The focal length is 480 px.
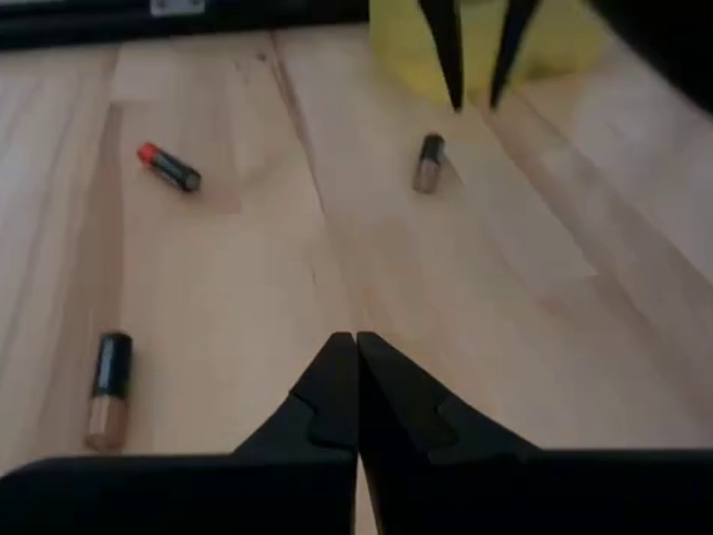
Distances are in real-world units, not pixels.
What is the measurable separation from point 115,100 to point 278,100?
0.13 metres

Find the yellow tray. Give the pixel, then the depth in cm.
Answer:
(403, 34), 38.2 cm

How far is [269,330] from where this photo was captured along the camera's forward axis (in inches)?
8.88

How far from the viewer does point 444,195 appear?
30.3 cm

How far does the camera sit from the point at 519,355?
0.23 metres

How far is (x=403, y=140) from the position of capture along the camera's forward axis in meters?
0.34

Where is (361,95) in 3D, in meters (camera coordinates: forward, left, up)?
(0.385, -0.003, 0.136)

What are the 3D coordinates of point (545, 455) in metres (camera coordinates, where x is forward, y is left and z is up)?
(0.037, -0.014, -0.014)

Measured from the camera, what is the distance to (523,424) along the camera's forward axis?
0.20 metres

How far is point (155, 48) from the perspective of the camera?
0.43 meters

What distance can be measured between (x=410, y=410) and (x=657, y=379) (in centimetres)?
19.7

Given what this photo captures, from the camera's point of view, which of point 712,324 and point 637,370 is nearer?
point 637,370

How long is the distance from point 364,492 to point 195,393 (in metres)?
0.08

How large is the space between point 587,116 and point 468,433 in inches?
14.76

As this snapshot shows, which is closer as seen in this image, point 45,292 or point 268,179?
point 45,292

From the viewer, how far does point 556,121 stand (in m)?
0.37

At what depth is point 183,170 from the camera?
11.29 inches

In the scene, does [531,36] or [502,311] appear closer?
[502,311]
